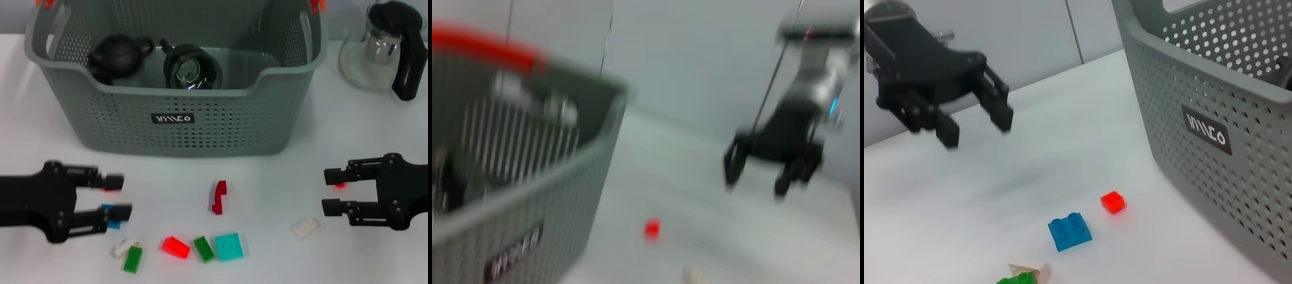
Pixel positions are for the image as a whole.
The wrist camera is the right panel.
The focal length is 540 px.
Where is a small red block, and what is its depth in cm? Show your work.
Location: (1112, 202)
Edges: (1108, 193), (1119, 212)
Apparent size = √((1119 − 1108)² + (212 − 193)²) = 22 px
Real size ≈ 2.0 cm
Depth = focal length × real size / apparent size = 540 × 2.0 / 22 = 49.1 cm
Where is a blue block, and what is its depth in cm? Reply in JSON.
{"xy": [1068, 230], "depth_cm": 47.7}
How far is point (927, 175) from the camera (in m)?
0.678
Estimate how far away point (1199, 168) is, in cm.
41.3
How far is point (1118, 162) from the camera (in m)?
0.573
